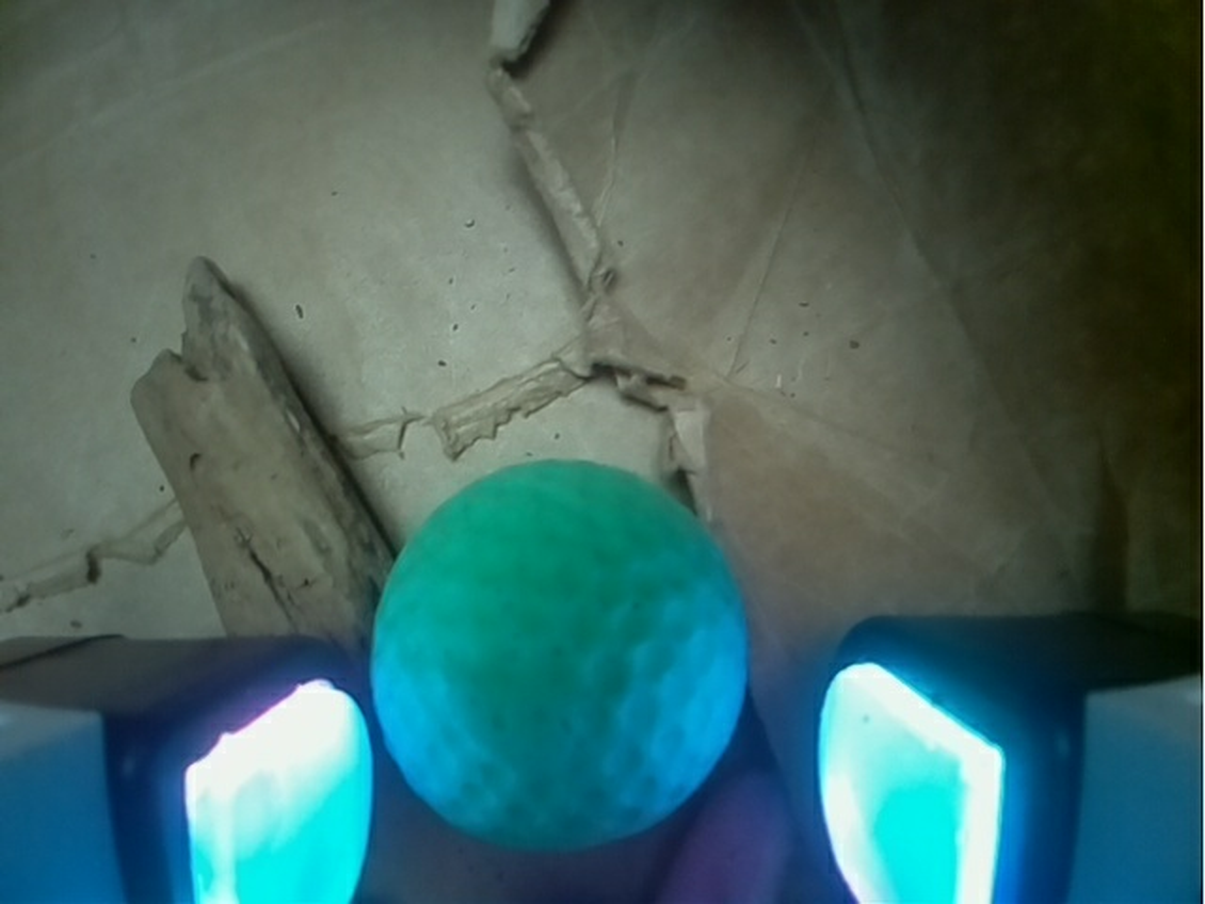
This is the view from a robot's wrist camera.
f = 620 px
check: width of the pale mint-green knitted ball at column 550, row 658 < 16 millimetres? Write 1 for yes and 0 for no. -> 0
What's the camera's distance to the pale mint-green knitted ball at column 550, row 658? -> 2.1 inches
